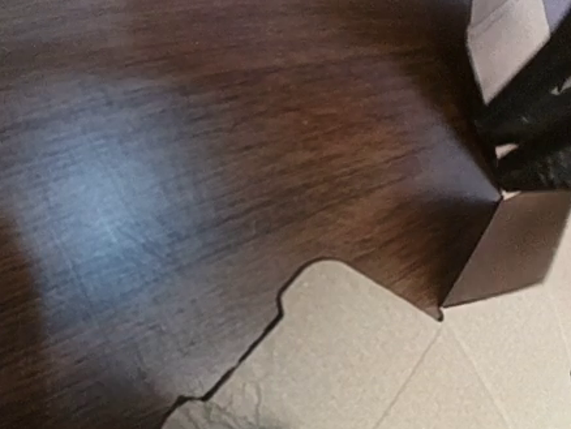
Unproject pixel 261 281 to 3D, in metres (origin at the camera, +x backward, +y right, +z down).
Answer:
(-0.097, -0.005, 0.015)

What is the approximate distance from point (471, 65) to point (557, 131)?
0.07 m

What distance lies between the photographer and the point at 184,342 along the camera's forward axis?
0.09 m

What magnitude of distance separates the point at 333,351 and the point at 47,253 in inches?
2.67

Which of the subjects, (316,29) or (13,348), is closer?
(13,348)

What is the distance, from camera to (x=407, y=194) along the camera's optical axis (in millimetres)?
127

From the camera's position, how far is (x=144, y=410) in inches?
3.10

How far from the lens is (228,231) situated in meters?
0.09

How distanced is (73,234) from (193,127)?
0.110 feet

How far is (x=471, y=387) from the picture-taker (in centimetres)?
12.9

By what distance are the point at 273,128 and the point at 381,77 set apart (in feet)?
0.15

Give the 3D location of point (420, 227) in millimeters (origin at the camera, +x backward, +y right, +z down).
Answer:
(-129, 41, 4)

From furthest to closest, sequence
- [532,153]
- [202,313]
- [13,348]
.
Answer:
[532,153]
[202,313]
[13,348]

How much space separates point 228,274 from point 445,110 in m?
0.10

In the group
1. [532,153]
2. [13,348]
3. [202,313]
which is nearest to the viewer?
[13,348]

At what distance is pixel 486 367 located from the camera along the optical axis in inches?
5.29

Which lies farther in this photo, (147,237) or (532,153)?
(532,153)

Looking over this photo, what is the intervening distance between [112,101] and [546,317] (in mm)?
178

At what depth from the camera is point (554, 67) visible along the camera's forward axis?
0.327 ft

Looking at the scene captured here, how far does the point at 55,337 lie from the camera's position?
71mm

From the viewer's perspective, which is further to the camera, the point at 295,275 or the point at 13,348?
the point at 295,275

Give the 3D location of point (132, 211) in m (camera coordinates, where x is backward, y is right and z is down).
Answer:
(-0.082, -0.030, -0.001)

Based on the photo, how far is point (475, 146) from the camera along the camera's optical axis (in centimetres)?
15.2
